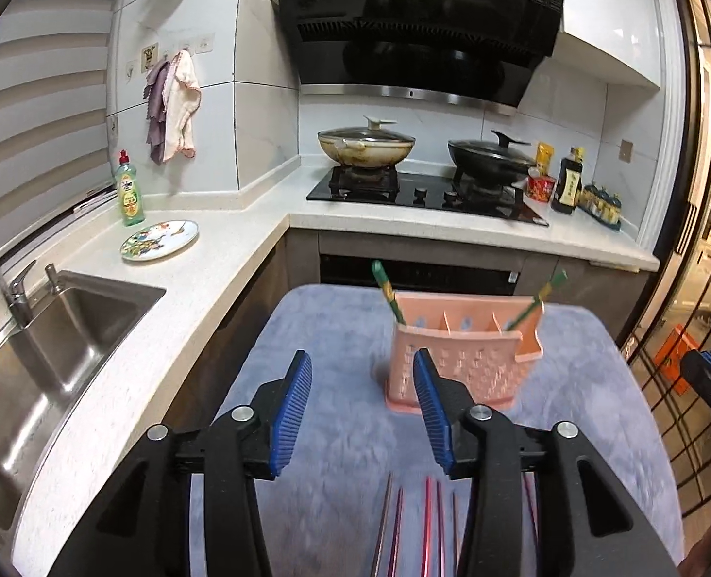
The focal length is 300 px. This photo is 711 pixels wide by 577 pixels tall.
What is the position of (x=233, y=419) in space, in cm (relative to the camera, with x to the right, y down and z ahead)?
(-3.5, 3.7, 7.4)

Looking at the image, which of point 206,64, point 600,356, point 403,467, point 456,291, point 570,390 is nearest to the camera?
point 403,467

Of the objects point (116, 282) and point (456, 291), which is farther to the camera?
point (456, 291)

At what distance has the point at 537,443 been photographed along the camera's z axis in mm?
65

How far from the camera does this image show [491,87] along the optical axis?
0.872m

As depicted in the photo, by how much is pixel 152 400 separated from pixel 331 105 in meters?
1.213

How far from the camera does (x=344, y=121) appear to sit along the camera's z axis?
111.8 cm

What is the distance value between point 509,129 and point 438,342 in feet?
3.967

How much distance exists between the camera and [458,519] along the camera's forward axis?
237 millimetres

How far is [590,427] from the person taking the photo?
0.301 m

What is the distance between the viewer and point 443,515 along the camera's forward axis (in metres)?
0.244

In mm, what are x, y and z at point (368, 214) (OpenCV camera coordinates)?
(35, -194, 763)

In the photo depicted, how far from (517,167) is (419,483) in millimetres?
879

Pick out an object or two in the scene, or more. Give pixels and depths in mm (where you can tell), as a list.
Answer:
- sink (44, 342)
- white counter (409, 218): 746 mm
- pink caddy (462, 361): 302 mm
- grey mat (341, 332): 491 mm

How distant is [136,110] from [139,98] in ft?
0.135

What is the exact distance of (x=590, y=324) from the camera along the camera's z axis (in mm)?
493

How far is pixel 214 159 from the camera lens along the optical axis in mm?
690

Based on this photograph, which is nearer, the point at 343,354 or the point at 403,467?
the point at 403,467
